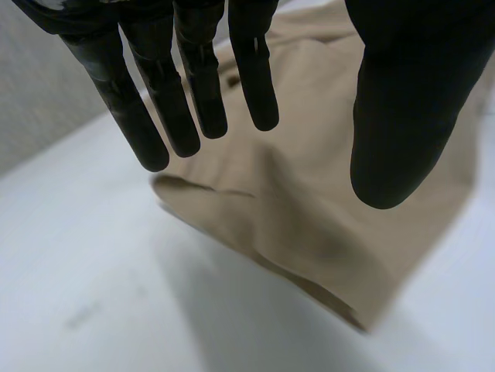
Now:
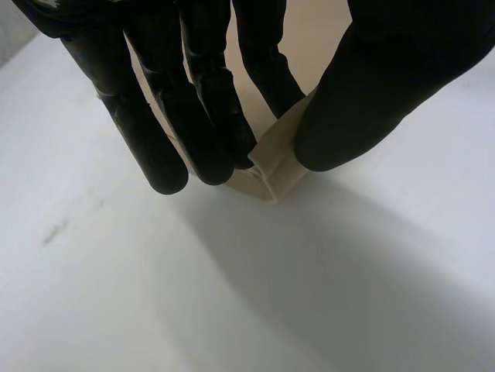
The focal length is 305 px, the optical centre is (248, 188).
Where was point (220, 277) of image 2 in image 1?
out of view
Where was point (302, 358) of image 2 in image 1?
out of view
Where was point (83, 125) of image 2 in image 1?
[141, 201]
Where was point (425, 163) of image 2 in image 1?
out of view
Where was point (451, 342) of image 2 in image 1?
out of view
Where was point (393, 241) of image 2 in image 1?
out of view
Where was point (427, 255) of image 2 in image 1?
out of view
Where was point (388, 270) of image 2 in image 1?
out of view
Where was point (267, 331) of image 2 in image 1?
out of view
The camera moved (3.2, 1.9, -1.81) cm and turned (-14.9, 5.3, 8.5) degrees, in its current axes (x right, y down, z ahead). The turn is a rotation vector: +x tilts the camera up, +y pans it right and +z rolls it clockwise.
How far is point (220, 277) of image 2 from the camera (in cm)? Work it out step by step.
Same point in image 1: out of view, so can't triangulate
Depth ≈ 17.3 cm
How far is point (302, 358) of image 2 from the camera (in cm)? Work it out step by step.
Same point in image 1: out of view, so can't triangulate
Depth ≈ 14.2 cm
